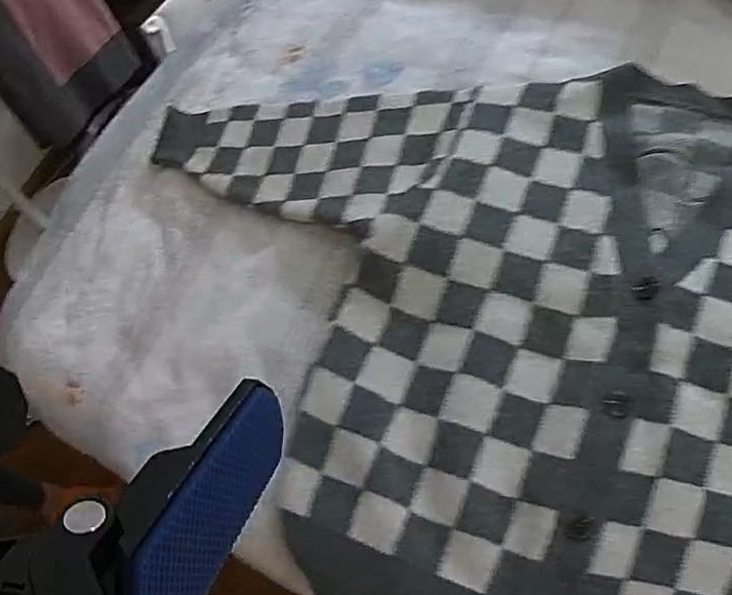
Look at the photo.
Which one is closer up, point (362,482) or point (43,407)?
Point (362,482)
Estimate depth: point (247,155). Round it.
84 cm
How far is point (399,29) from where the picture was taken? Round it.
89 cm
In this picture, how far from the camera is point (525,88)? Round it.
74 cm
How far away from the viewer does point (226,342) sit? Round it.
73 cm
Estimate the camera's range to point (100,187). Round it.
92 cm
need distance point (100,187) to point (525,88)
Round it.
65 cm
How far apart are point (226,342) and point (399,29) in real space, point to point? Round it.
52 cm
